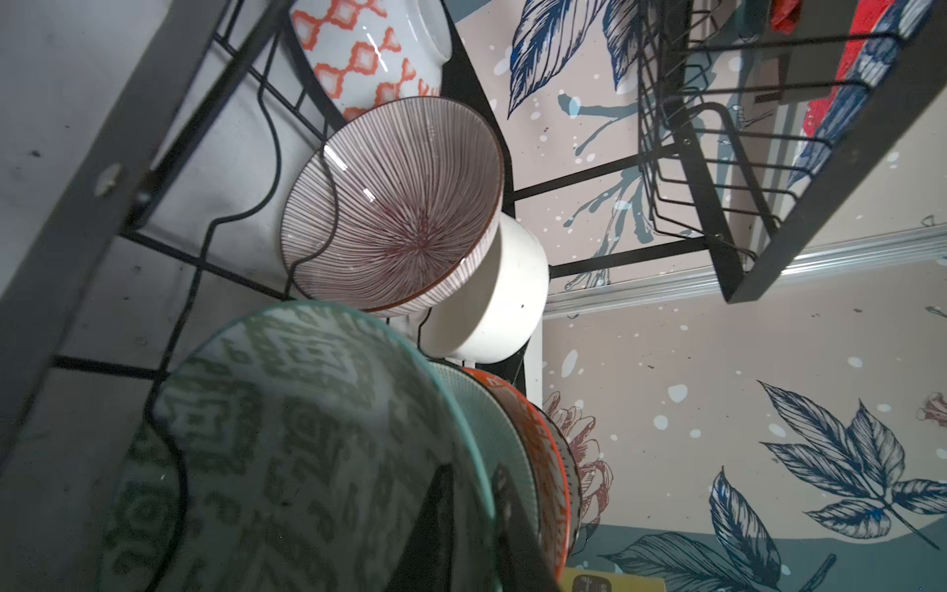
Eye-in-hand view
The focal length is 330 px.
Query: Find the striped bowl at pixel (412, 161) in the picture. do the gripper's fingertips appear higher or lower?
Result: In the picture, the gripper's fingertips appear lower than the striped bowl at pixel (412, 161).
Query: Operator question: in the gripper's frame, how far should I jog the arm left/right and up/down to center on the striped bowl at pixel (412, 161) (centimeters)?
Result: Go 3.0 cm to the left and 6.5 cm up.
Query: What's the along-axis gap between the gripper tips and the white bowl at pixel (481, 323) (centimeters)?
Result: Roughly 9.0 cm.
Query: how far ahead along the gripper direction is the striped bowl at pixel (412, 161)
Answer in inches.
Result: The striped bowl at pixel (412, 161): 5.2 in.
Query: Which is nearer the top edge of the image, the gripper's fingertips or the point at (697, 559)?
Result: The gripper's fingertips are nearer the top of the image than the point at (697, 559).
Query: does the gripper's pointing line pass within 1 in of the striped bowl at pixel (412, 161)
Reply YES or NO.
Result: NO.
